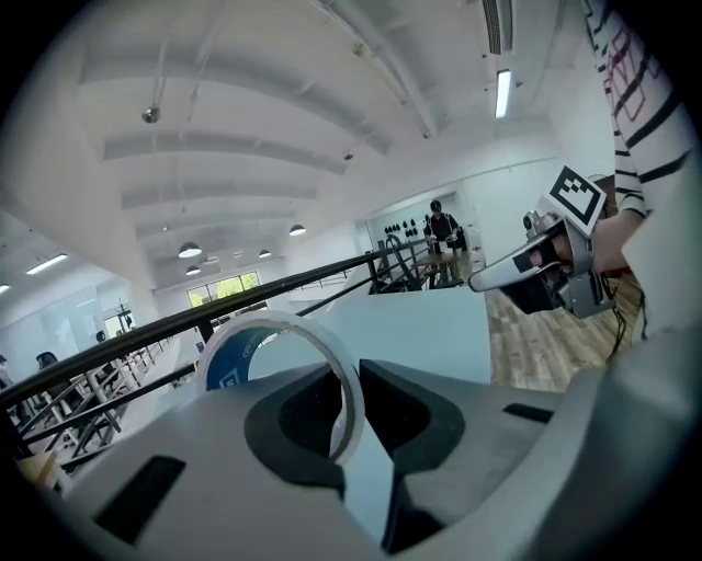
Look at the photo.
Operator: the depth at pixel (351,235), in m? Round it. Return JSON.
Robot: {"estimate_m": 5.74}
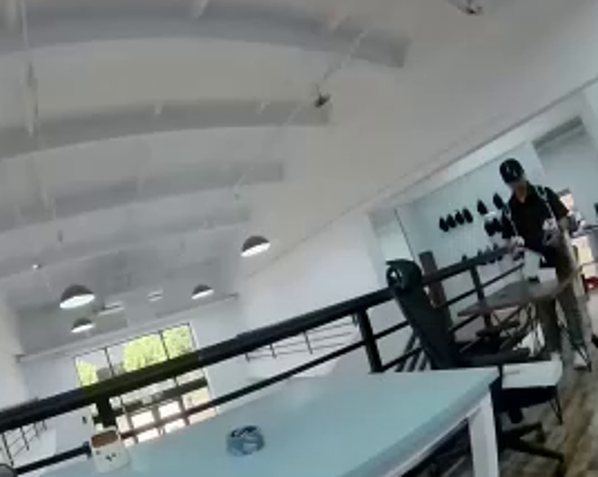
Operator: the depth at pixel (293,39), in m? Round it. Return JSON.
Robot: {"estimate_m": 3.87}
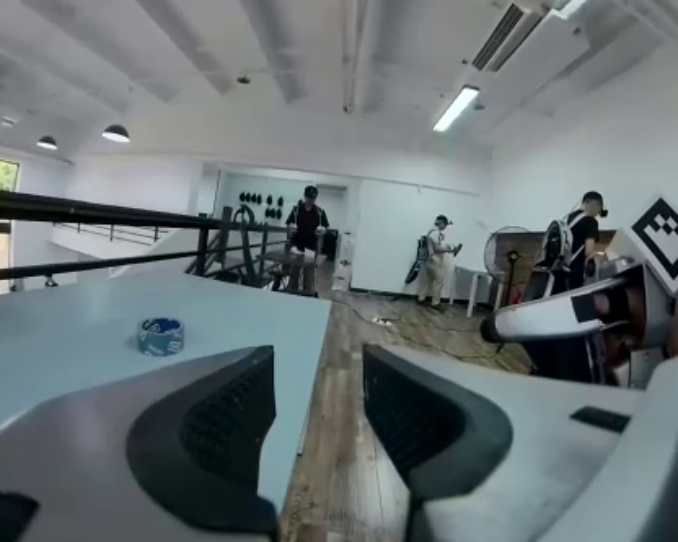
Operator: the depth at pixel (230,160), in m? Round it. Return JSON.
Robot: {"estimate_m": 4.65}
